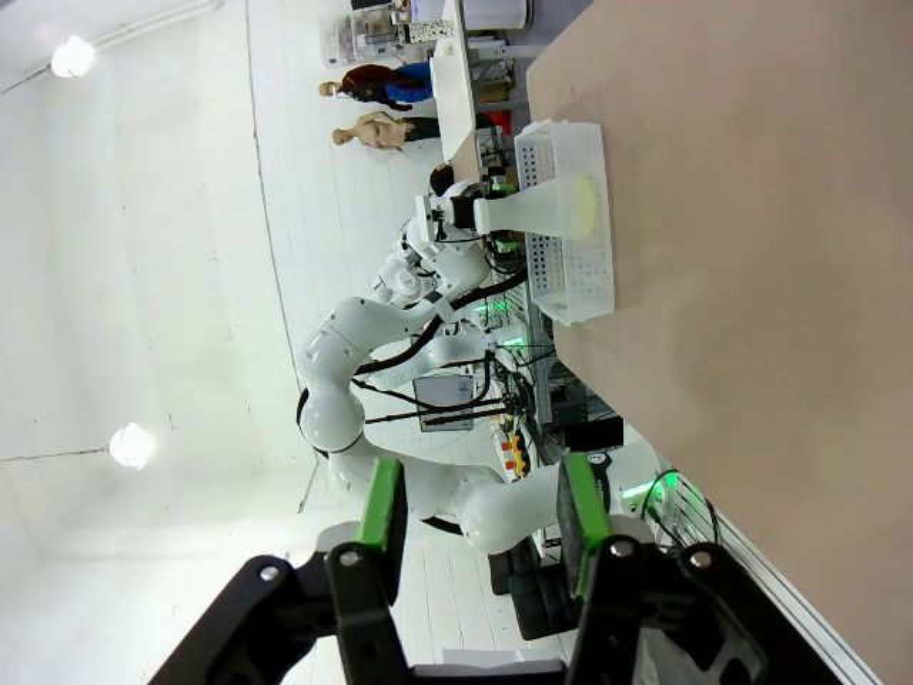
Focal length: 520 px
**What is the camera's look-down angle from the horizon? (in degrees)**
5

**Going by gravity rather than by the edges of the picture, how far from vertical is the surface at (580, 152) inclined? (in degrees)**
4

